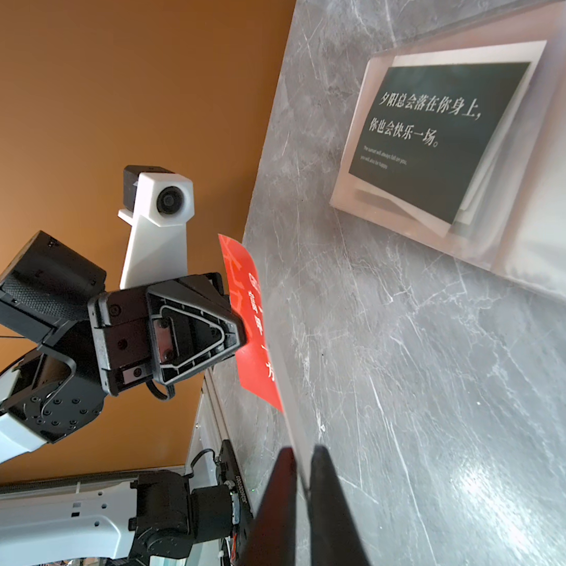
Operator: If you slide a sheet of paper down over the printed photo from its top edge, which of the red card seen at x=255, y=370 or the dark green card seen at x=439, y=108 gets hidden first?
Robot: the dark green card
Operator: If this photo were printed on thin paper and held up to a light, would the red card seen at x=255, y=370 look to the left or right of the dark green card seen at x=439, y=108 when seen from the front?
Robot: left
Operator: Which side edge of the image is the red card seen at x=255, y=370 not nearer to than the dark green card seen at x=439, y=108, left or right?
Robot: right
